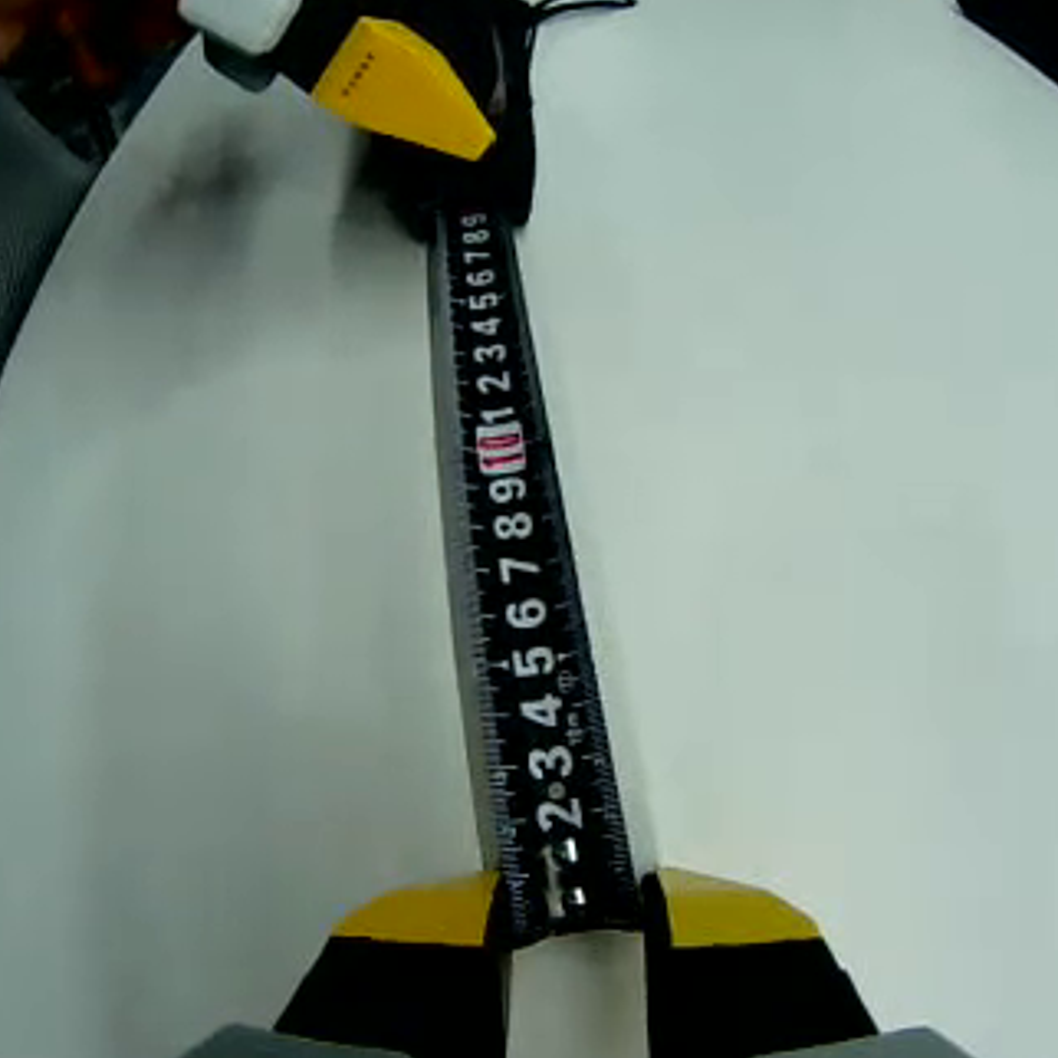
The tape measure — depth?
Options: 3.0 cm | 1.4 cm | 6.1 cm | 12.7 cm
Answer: 12.7 cm
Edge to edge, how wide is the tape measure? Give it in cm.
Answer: 2.5 cm
